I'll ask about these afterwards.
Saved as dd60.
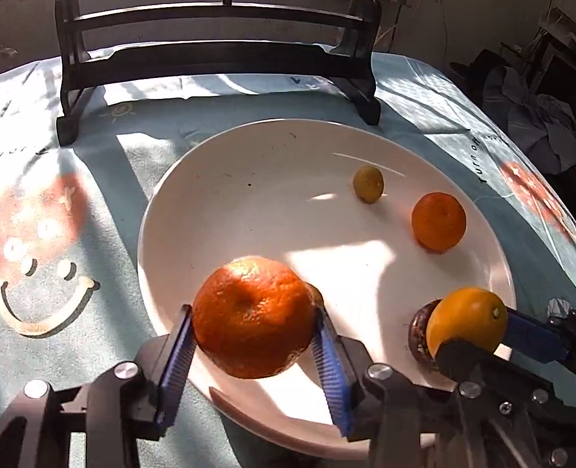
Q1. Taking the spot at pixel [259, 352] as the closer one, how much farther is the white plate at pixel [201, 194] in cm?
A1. 11

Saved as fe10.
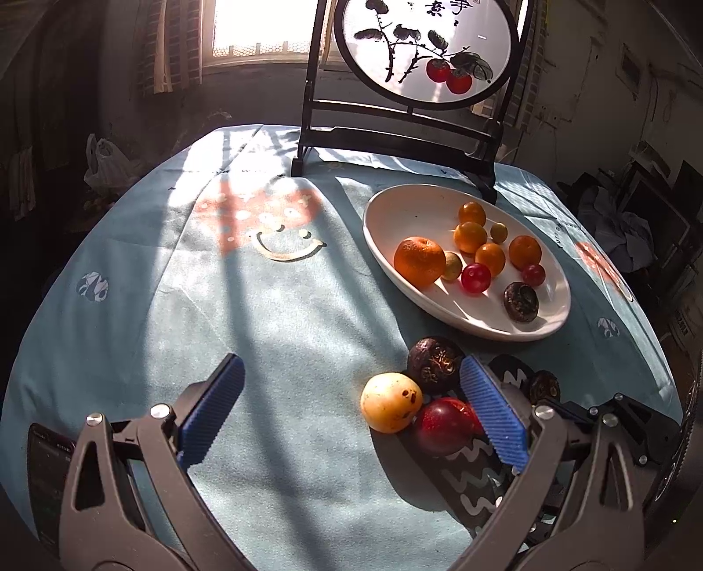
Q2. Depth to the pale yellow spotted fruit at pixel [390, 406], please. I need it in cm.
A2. 14

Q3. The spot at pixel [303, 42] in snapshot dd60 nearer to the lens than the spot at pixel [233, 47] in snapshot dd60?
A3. no

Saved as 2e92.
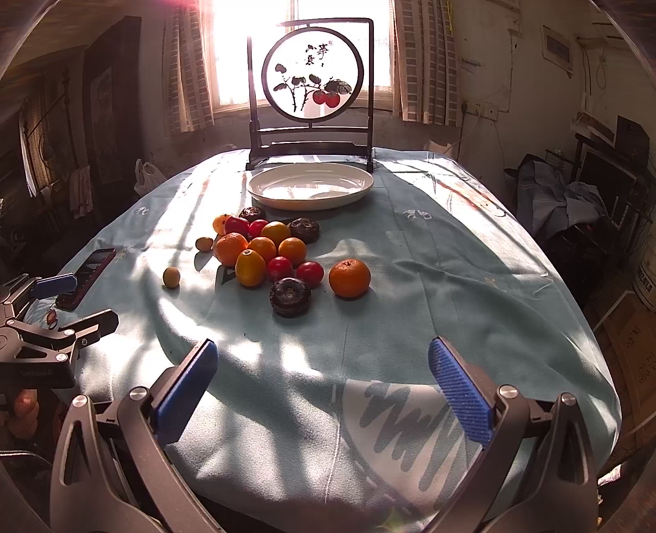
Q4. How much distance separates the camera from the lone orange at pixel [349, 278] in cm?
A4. 26

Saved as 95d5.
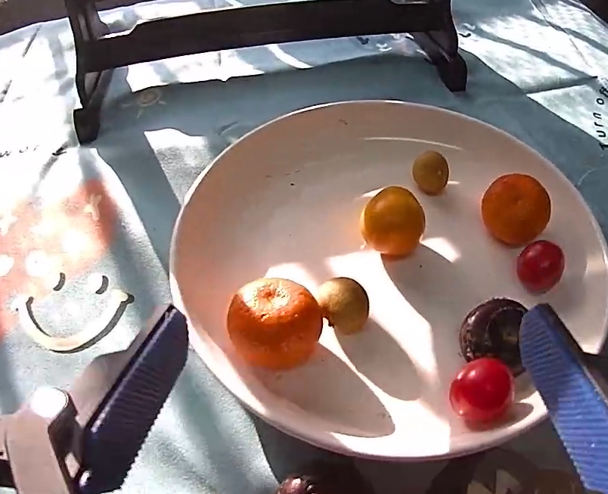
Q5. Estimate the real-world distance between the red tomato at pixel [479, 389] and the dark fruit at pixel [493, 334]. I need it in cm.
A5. 4

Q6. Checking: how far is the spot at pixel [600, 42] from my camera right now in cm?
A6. 44

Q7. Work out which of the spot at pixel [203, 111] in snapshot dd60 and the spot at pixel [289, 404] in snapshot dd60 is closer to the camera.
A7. spot at pixel [289, 404] in snapshot dd60

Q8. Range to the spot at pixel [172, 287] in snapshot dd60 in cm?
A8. 15

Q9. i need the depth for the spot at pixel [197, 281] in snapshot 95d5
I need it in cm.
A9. 25

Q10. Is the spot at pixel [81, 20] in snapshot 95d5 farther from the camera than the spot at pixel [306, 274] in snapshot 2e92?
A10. yes

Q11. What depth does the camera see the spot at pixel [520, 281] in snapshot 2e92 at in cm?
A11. 28

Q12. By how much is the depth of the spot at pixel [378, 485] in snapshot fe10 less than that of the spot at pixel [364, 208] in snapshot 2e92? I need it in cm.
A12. 31

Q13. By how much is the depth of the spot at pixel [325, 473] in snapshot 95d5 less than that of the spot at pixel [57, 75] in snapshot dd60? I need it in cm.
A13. 13

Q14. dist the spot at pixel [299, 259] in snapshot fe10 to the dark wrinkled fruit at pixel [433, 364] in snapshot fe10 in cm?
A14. 15

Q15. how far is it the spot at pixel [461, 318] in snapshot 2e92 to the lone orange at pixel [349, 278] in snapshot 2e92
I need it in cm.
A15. 13

